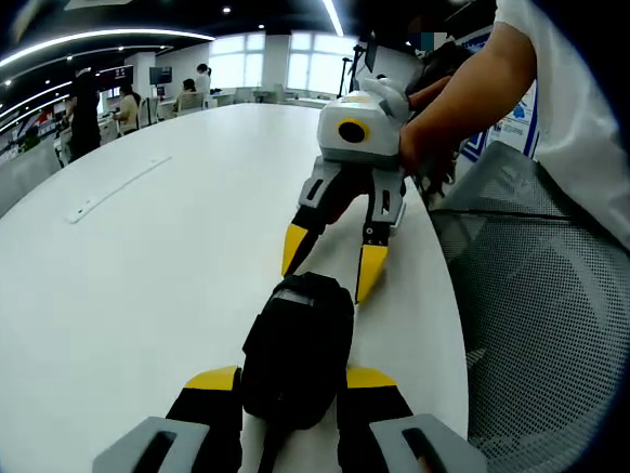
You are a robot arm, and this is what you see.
Let me check the distance from the spot at (236, 92) to the spot at (131, 306).
A. 291.8 cm
B. 576.4 cm
Answer: B
Could you estimate how far the spot at (327, 157) is from the camera?
A. 39.7 cm
B. 22.8 cm
Answer: B
Estimate how far from the lens the spot at (446, 235) is.
A. 33.6 cm
B. 62.1 cm
Answer: A
Which of the two, the spot at (198, 251) or the spot at (361, 290), is further from the camera?
A. the spot at (361, 290)
B. the spot at (198, 251)
Answer: B
Need the closer of the spot at (326, 235) and the spot at (131, 306) to the camera.
A. the spot at (326, 235)
B. the spot at (131, 306)
Answer: B
Straight-line distance, the spot at (327, 157) to the spot at (361, 290)?
A. 2.9 cm
B. 13.6 cm
C. 29.6 cm
D. 6.3 cm
Answer: B
